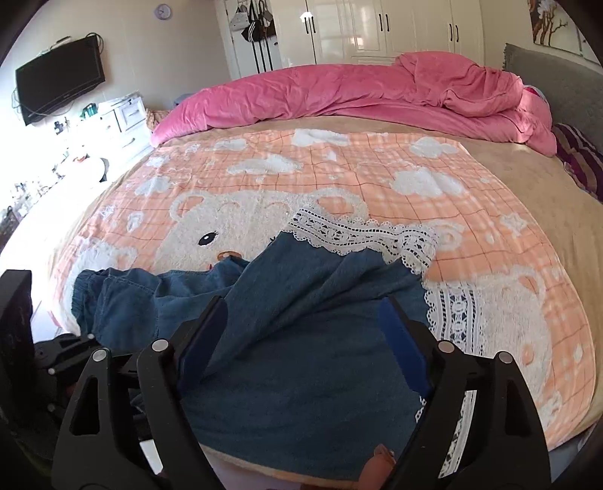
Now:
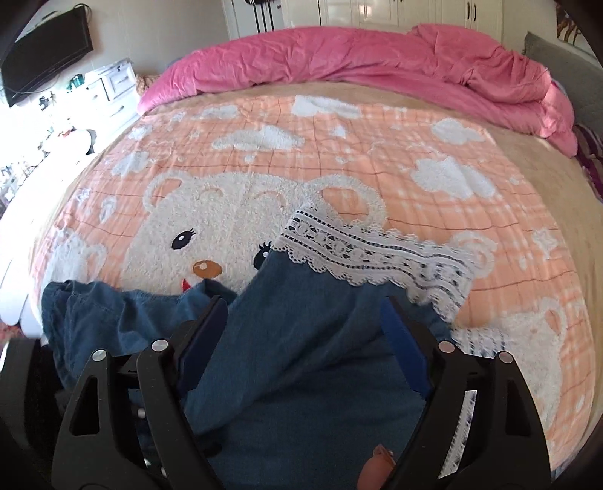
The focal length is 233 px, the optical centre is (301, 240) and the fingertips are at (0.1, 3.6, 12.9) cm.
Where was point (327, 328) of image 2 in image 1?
[321, 276]
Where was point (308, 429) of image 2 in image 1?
[310, 361]
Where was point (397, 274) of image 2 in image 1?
[373, 244]
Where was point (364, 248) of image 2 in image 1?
[350, 233]
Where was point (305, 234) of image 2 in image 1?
[305, 223]
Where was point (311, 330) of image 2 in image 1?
[310, 277]
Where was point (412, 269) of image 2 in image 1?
[386, 242]
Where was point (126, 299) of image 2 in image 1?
[161, 277]
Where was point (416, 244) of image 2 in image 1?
[390, 227]
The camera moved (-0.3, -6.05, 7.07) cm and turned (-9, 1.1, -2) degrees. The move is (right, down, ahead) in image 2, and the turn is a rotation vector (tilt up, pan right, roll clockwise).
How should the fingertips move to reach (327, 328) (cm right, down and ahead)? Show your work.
Same point in image 1: (321, 276)
Lens distortion: small
With the camera's turn undone = (321, 276) rotated by (9, -1.1, 2) degrees = (316, 240)
Disparity in y = 240 - 328 = -88 px
Pixels from centre = 240 - 240 = 0 px
Depth = (focal length * move down - pixels from centre * move ahead) / disparity = (233 * (-6.05) - 0 * 7.07) / (-88) = (-1409.65 - 0) / (-88) = -1409.65 / (-88) = 16.0 cm
Right of the camera ~ 1.9 cm
Down from the camera ~ 6.4 cm
Offset = (right, down, depth) - fingertips = (1.9, 6.4, 16.0) - (0.1, 3.6, 12.9) = (1.8, 2.8, 3.1) cm
Between the fingers? no
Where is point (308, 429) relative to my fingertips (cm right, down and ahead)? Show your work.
Same point in image 1: (310, 361)
Lens distortion: too large to triangulate
Depth ~ 12.6 cm
Right of the camera ~ 0.5 cm
Down from the camera ~ 13.7 cm
Offset = (right, down, depth) - fingertips = (0.5, 13.7, 12.6) - (0.1, 3.6, 12.9) = (0.4, 10.1, -0.3) cm
Between the fingers? no
